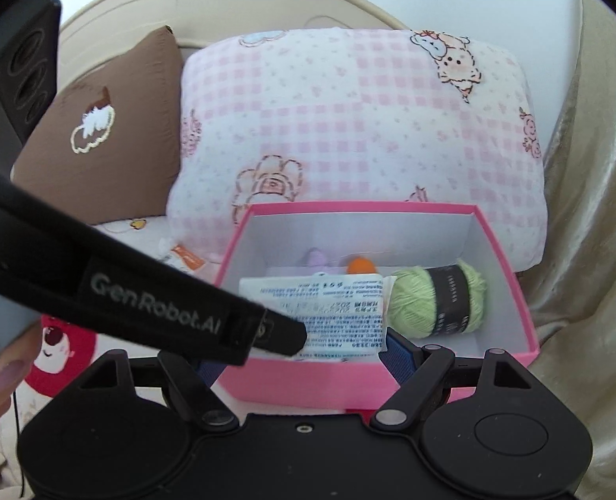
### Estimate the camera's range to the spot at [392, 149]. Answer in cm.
37.0 cm.

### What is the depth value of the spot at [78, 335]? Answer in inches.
13.1 in.

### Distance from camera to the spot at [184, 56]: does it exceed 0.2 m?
Yes.

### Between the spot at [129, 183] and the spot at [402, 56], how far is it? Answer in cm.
51.6 cm.

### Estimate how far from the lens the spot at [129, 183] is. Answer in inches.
18.7 in.

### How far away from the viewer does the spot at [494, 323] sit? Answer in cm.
25.3 cm.

